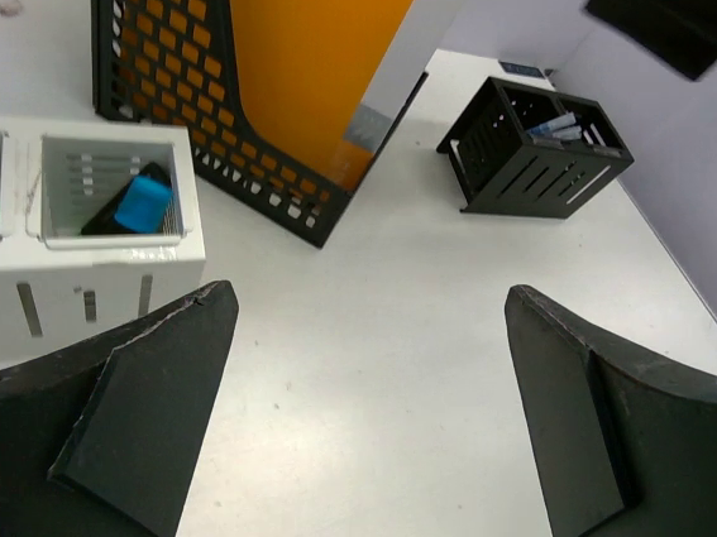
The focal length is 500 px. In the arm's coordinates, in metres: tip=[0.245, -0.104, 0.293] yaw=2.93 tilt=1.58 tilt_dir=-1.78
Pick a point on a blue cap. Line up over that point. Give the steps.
Blue cap: pixel (147, 199)
Spot straight below the gripper: (211, 493)
Error right in the picture ≈ -0.094 m
Error up in the picture ≈ 0.142 m
Picture right, in the arm's axes = (cos(yaw), sin(yaw)) = (cos(2.93), sin(2.93)) = (-0.978, 0.210)
Picture up, in the arm's axes = (-sin(yaw), cos(yaw)) = (-0.210, -0.978)
Move = error right * picture right + error up * picture up = -0.094 * (-0.978, 0.210) + 0.142 * (-0.210, -0.978) = (0.062, -0.159) m
Goal = tip + move = (0.245, -0.104) + (0.062, -0.159) = (0.307, -0.263) m
Distance to move = sqrt(0.062^2 + (-0.159)^2) = 0.171 m
Lined up to begin with (within 0.02 m)? 0.171 >= 0.02, so no
